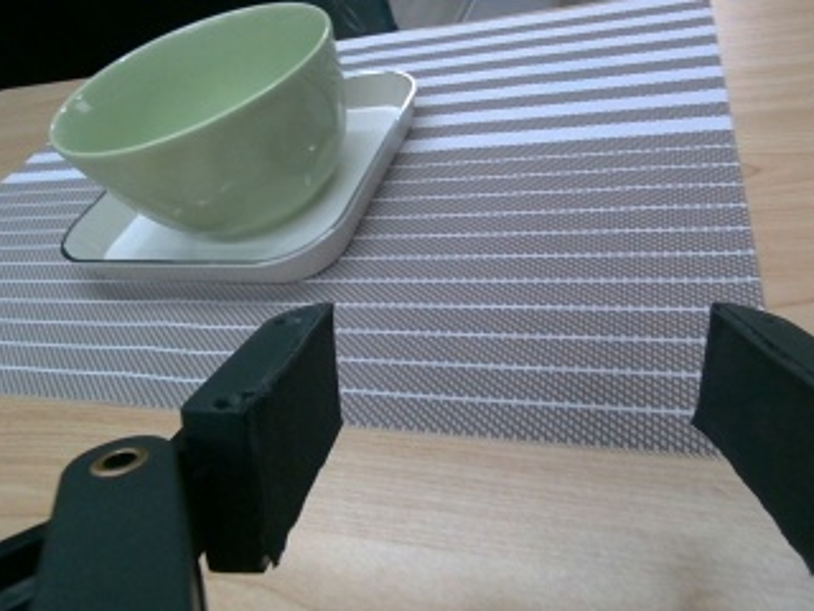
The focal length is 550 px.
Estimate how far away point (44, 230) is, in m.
0.309
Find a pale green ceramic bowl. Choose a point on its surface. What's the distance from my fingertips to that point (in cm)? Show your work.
Where the fingertips would meet: at (517, 347), depth ≈ 11.2 cm
Pale green ceramic bowl: at (199, 126), depth ≈ 18.7 cm
Ahead = object depth − fingertip depth = 18.7 − 11.2 = 7.5 cm
Right of the fingertips ≈ -10.2 cm
Down from the fingertips ≈ -7.0 cm
Total distance = √(ahead² + right² + down²) = √(7.5² + (-10.2)² + (-7.0)²) = 14.5 cm
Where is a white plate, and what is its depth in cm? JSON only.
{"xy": [118, 245], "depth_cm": 27.3}
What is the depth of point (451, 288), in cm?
20.7
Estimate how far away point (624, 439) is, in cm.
15.3
